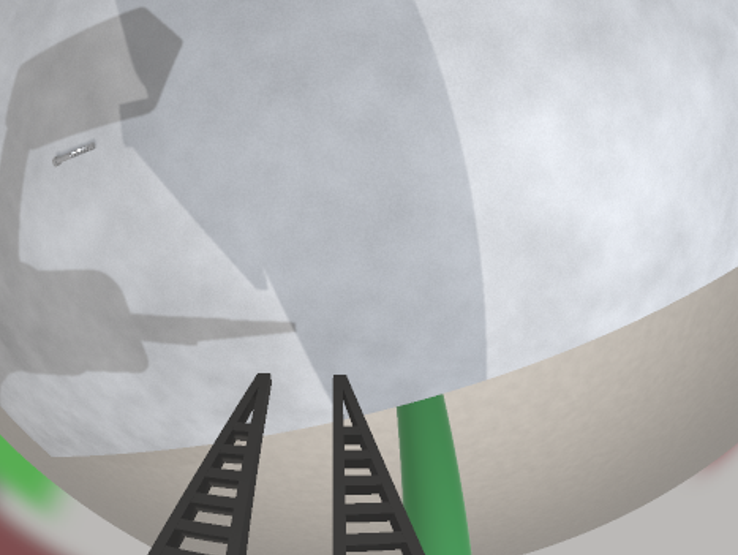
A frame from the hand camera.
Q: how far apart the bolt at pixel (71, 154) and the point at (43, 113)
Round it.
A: They're about 3 centimeters apart.
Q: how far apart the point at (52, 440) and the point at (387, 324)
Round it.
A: They're about 39 centimeters apart.
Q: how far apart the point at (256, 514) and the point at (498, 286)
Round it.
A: They're about 246 centimeters apart.
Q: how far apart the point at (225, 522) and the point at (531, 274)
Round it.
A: They're about 288 centimeters apart.
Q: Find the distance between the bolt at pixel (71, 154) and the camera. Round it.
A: 10 centimeters from the camera.
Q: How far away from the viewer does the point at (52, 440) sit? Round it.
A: It's roughly 21 centimeters from the lens.
